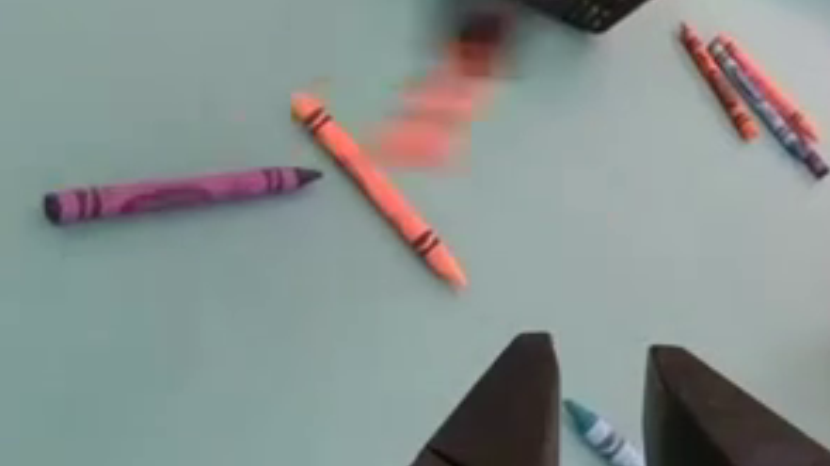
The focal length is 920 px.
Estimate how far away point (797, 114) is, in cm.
56.7
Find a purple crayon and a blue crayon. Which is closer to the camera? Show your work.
Purple crayon: pixel (151, 196), depth ≈ 26.9 cm
Blue crayon: pixel (594, 430), depth ≈ 30.8 cm
Compare the depths: 26.9 < 30.8
Closer: purple crayon
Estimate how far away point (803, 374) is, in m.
0.409
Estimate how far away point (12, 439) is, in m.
0.205
